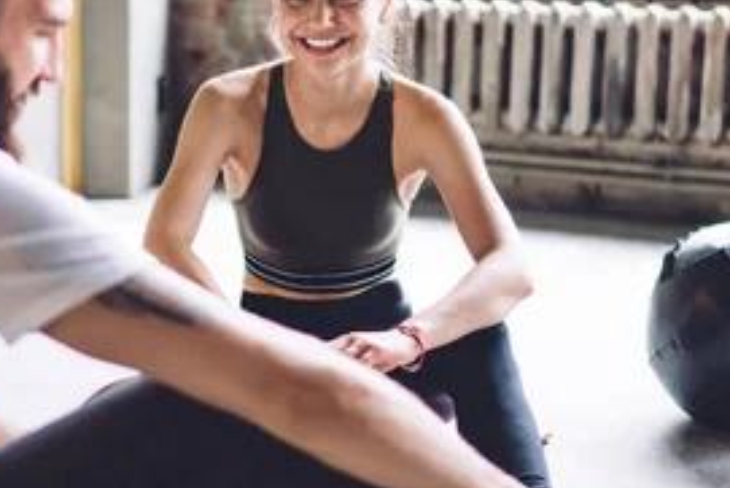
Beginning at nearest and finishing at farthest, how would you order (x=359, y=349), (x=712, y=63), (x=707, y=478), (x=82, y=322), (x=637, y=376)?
1. (x=82, y=322)
2. (x=359, y=349)
3. (x=707, y=478)
4. (x=637, y=376)
5. (x=712, y=63)

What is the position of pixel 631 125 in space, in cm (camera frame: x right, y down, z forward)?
(97, -43, 559)

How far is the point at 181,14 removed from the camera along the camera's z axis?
601 cm

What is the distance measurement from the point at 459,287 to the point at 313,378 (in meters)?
1.05

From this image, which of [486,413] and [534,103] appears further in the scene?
[534,103]

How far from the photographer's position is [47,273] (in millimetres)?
1301

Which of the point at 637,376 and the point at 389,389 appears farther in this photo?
the point at 637,376

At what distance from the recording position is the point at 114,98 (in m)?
5.69

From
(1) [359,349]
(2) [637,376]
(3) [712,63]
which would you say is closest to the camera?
(1) [359,349]

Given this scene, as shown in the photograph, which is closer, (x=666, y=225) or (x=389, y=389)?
(x=389, y=389)

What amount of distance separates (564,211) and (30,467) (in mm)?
4523

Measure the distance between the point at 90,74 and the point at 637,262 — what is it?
86.5 inches

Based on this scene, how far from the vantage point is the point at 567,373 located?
3.60 metres

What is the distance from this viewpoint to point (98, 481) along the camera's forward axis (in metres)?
1.39

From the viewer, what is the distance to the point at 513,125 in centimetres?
570

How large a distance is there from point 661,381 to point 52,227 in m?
2.14

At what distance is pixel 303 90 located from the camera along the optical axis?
8.67ft

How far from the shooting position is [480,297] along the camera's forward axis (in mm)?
2421

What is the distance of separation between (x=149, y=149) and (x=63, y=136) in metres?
0.37

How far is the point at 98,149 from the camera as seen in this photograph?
573cm

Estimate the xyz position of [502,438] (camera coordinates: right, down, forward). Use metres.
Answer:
(0.21, 0.30, 2.35)

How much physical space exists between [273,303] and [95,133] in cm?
326

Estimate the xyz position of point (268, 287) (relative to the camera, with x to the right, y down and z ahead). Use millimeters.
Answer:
(-171, 76, 2652)
